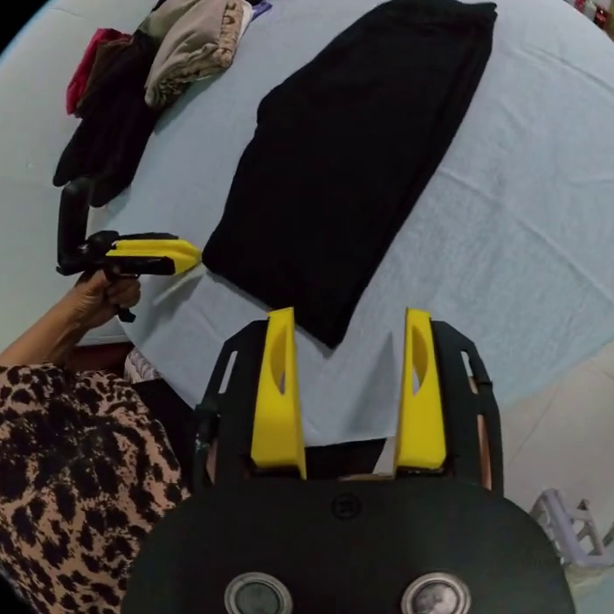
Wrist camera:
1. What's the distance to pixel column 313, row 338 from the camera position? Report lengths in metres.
Approximately 0.282 metres.
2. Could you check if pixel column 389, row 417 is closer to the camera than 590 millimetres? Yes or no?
Yes.
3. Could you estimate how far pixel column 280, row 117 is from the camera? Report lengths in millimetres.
Approximately 295 millimetres.
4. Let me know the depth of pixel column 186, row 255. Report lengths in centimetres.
Approximately 34.6 centimetres.
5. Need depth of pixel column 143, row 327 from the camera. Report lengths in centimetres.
Approximately 47.4 centimetres.
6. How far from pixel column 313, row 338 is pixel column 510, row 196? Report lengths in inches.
Approximately 10.7 inches.
